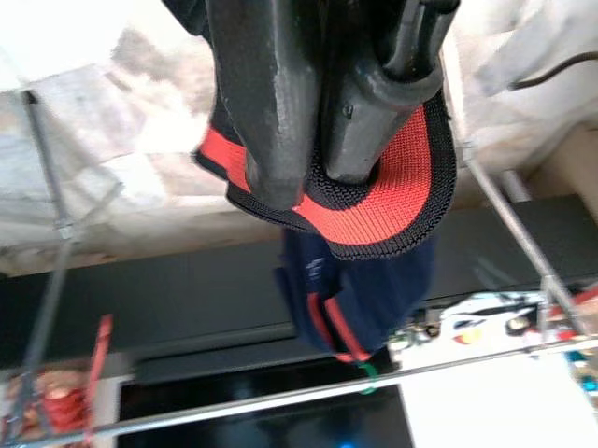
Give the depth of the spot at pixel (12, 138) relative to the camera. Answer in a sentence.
The scene depth at the spot at pixel (12, 138) is 1053 mm.

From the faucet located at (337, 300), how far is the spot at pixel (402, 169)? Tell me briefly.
I don't see any faucet in this image.

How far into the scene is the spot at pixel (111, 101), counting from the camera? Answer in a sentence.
From where the picture was taken, the spot at pixel (111, 101) is about 998 mm away.

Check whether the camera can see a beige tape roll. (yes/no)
No.

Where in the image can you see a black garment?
(392, 187)

